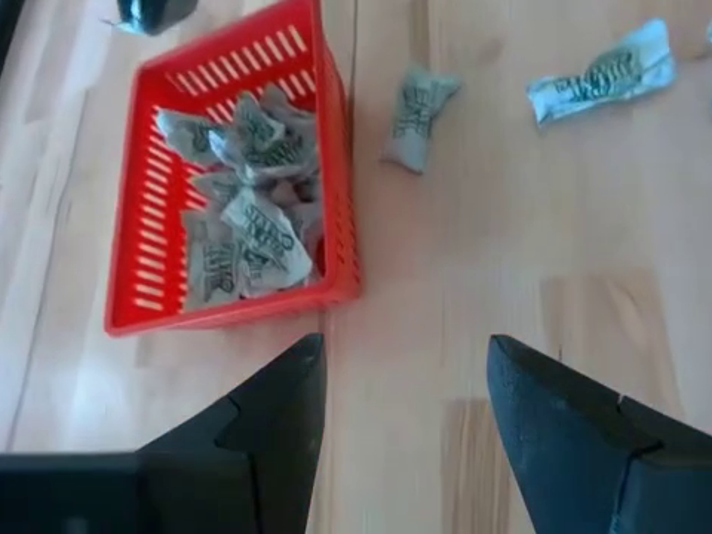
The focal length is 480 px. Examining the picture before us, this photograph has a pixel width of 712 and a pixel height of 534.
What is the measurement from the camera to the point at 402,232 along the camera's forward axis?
0.232m

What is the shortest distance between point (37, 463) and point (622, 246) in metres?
0.206

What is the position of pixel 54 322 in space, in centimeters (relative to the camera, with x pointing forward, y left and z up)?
(30.3, 19.0, -3.5)

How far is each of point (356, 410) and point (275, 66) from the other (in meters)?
0.180

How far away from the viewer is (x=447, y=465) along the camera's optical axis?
0.624 feet

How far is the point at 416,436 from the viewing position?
0.198 metres

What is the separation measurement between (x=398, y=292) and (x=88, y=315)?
0.198 meters

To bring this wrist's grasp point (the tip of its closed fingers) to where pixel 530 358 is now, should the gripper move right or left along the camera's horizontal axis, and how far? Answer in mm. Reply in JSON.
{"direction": "right", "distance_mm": 21}

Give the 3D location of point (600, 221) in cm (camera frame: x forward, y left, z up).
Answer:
(19.8, -10.2, 1.9)

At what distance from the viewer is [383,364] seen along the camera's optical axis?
21.4cm

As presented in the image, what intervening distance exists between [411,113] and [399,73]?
0.038 meters

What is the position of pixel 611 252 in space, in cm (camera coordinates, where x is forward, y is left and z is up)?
(19.3, -10.4, 0.6)

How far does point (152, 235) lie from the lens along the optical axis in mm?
239

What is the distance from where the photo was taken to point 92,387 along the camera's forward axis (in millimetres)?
274

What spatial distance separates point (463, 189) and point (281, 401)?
0.176 m

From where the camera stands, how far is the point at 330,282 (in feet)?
0.576

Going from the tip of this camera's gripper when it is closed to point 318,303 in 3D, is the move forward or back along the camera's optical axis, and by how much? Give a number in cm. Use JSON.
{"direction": "forward", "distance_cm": 9.5}

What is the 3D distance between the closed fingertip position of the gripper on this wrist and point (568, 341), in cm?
10.8

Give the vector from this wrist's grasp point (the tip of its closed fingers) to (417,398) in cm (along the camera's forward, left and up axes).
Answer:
(9.4, -1.4, -3.6)

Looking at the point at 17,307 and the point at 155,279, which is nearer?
the point at 155,279

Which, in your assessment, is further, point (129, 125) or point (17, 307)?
point (17, 307)

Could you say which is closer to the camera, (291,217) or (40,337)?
(291,217)

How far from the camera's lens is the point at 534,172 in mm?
216

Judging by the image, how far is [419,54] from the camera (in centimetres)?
26.3

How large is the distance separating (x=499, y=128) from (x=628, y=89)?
0.056 meters
